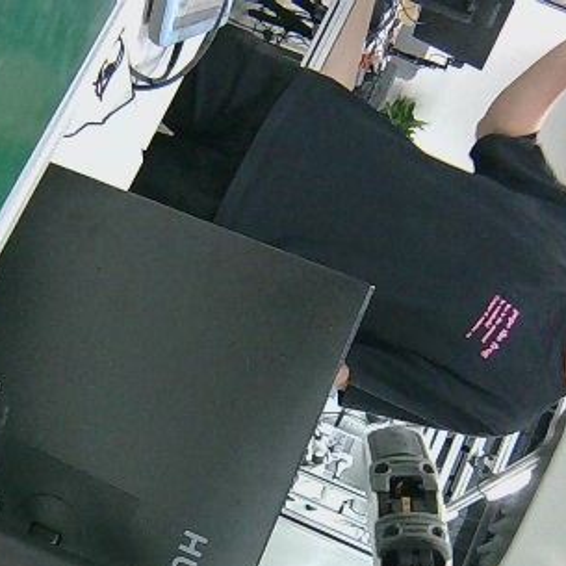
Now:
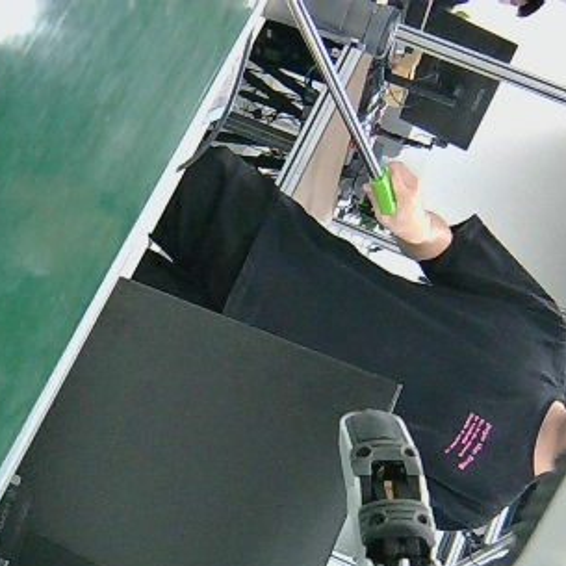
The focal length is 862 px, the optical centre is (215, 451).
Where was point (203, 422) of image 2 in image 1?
[177, 325]
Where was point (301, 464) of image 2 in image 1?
[274, 366]
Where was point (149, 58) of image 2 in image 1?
out of view
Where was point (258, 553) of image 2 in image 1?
[232, 455]
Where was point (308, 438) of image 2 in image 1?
[281, 340]
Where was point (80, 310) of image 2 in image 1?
[9, 177]
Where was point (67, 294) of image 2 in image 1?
out of view
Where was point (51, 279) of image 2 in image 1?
out of view
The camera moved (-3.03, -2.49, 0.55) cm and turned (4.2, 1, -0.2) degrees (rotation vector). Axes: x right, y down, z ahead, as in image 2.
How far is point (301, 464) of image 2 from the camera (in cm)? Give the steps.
In image 1: (274, 366)
Lens distortion: small
Without the rotation = (274, 366) rotated by (-4.2, -1, 0.2) degrees = (259, 430)
Disparity in x = 259 - 301 = -42 px
Pixels from centre = 259 - 215 = 44 px
Depth = (focal length * move right - pixels from centre * move ahead) / disparity = (862 * (-3.03) - 44 * 0.55) / (-42) = (-2611.86 - 24.2) / (-42) = -2636.06 / (-42) = 62.8 cm
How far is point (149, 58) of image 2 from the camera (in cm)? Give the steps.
In image 1: out of view, so can't triangulate
Depth ~ 26.2 cm
